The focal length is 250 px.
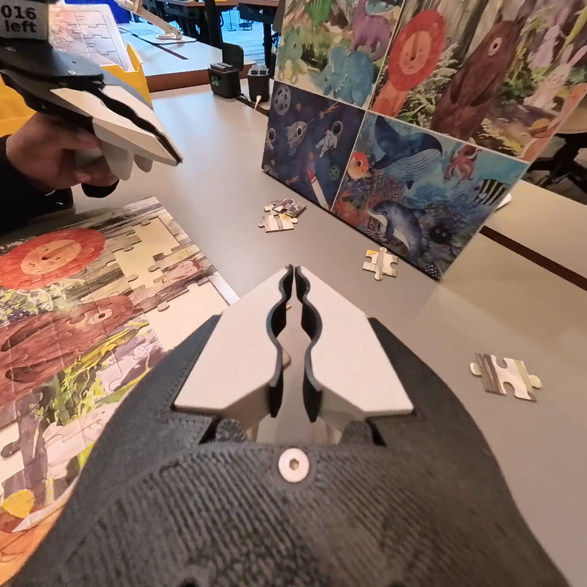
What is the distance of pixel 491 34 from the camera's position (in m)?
0.175

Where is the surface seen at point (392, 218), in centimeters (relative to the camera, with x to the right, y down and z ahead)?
(10.5, -7.9, 26.6)

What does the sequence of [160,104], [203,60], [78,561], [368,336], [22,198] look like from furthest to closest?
[203,60], [160,104], [22,198], [368,336], [78,561]

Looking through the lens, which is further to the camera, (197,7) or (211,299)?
(197,7)

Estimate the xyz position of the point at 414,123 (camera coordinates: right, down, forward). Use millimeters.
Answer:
(109, -154, 226)

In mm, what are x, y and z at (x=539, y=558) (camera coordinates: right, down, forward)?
(41, 44, 42)

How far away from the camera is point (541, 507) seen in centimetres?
14.5

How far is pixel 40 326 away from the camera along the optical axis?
215 mm

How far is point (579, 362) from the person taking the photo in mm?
200

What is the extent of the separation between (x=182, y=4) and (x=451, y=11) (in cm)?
428.5

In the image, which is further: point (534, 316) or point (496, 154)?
point (534, 316)

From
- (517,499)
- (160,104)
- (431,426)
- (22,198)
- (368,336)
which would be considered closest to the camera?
(431,426)

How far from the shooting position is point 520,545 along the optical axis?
0.141 ft

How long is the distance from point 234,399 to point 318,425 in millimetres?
126

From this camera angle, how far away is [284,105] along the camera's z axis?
324 millimetres

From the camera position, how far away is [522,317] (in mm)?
226

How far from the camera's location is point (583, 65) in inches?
5.93

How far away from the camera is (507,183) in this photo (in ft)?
0.628

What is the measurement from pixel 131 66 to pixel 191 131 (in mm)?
184

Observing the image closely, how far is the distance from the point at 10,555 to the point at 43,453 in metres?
0.046

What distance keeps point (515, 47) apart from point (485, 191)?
3.59 inches

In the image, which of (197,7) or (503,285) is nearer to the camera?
(503,285)

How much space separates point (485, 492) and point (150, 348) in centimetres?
21.7
